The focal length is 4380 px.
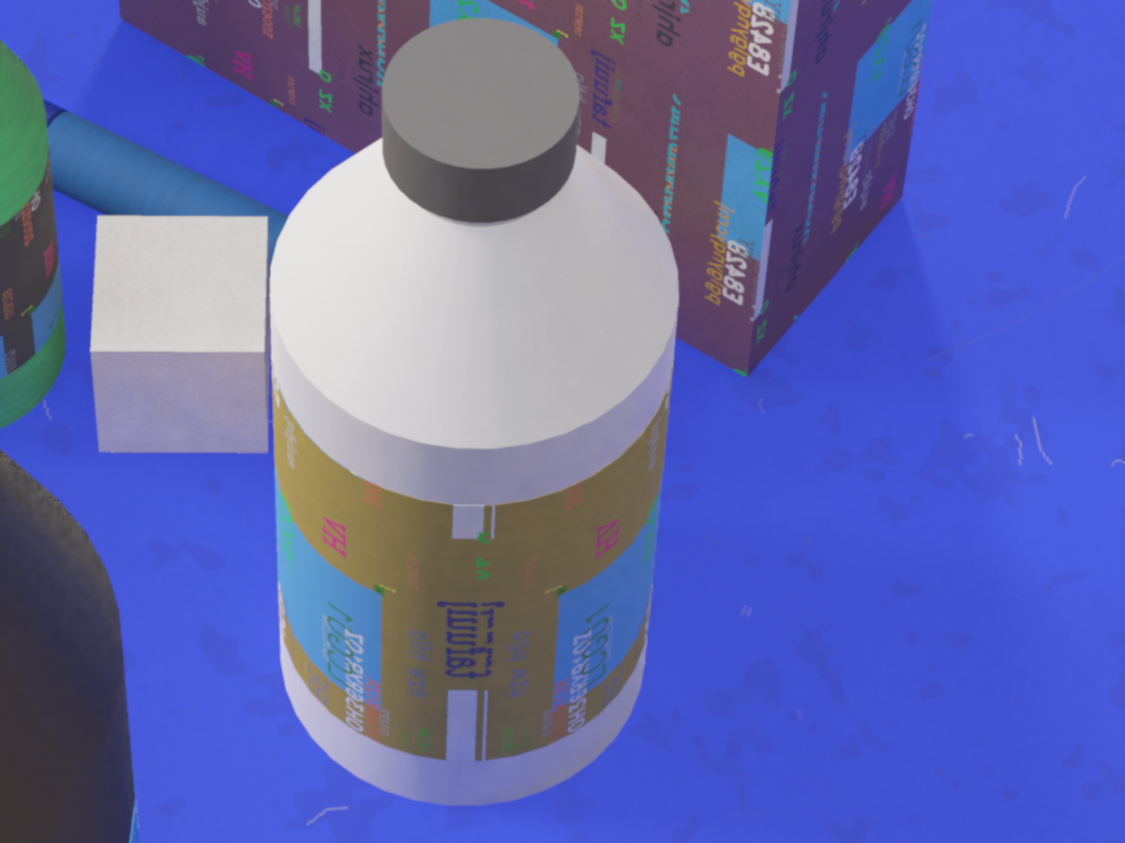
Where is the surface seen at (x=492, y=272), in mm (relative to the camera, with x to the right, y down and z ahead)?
(-11, -23, 672)

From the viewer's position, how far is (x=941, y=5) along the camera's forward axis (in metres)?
0.884

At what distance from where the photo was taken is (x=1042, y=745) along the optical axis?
2.562 feet

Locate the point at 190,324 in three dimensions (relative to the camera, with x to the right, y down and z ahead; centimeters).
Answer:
(-6.7, -1.8, 79.0)

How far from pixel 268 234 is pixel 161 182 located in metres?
0.024

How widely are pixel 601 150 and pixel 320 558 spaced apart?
11.6 cm

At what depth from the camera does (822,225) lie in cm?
81.8

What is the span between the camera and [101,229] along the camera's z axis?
2.633ft

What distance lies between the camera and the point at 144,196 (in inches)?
32.70

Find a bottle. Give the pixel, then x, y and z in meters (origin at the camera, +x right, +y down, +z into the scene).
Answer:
(470, 430), at (-0.014, 0.001, 0.681)

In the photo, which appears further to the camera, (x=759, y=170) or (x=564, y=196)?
(x=759, y=170)

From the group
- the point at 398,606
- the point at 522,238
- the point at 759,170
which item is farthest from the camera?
the point at 759,170

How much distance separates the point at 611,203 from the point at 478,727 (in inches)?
4.21

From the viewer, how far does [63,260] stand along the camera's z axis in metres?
0.837

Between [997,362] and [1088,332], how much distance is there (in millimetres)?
20

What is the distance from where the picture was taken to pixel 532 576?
2.343ft

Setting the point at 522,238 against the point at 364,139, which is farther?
the point at 364,139

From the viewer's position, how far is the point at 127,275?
31.36 inches
